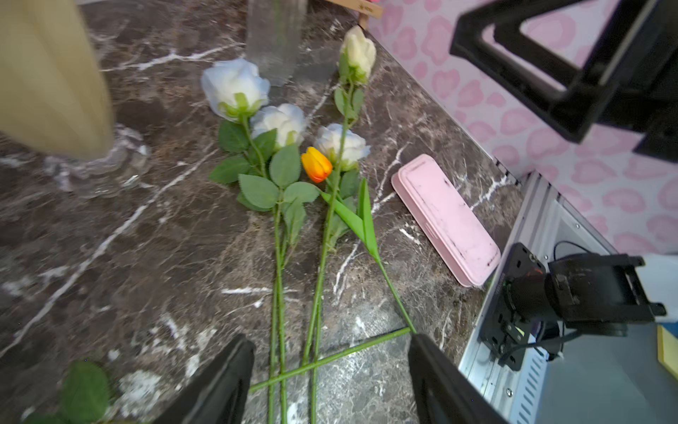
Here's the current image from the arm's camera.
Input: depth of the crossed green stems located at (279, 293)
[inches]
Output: 10.9 in
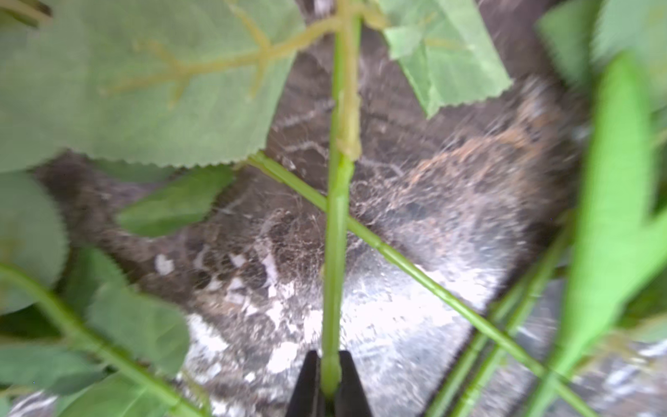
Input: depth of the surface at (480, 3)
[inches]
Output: 4.6 in
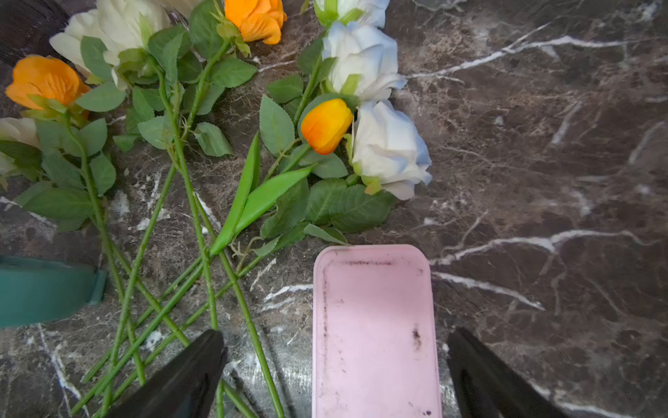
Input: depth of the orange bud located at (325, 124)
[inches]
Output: 7.6 in
